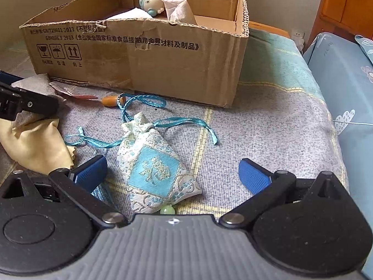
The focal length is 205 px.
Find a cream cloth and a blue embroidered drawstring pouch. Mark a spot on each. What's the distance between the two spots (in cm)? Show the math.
Cream cloth: at (35, 143), depth ≈ 14.3 cm
Blue embroidered drawstring pouch: at (156, 170), depth ≈ 12.8 cm
Offset across the image ≈ 10.6 cm
Depth offset = 14.3 - 12.8 = 1.5 cm
Distance = sqrt(offset across the image^2 + depth offset^2) = sqrt(10.6^2 + 1.5^2) = 10.7 cm
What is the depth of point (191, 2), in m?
0.34
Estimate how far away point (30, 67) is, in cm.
25.1
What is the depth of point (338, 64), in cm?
58.4
